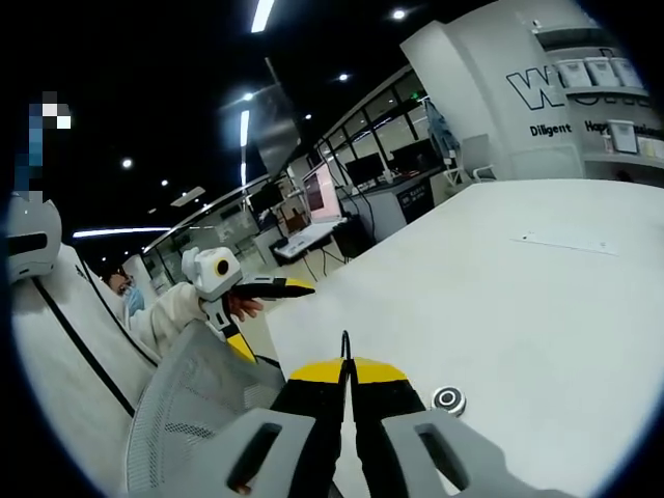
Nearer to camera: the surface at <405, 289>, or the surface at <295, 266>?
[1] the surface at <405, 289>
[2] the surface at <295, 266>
[1] the surface at <405, 289>
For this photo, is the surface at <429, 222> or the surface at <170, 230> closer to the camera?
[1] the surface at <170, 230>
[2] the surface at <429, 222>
[2] the surface at <429, 222>
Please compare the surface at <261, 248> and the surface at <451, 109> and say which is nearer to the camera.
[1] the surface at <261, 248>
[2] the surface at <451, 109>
[2] the surface at <451, 109>
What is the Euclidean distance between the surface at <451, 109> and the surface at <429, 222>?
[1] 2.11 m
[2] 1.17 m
[1] 2.11 m
